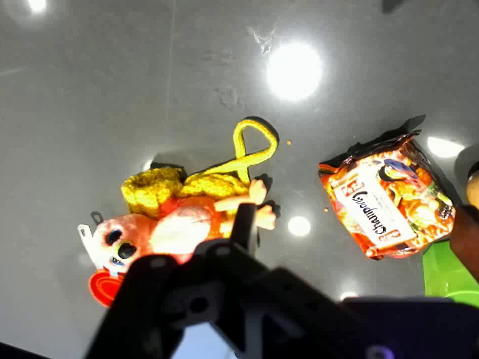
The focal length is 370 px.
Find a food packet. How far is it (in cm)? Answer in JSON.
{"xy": [393, 208], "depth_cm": 46.3}
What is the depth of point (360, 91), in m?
0.443
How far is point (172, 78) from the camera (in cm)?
47.9
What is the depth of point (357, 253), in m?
0.550
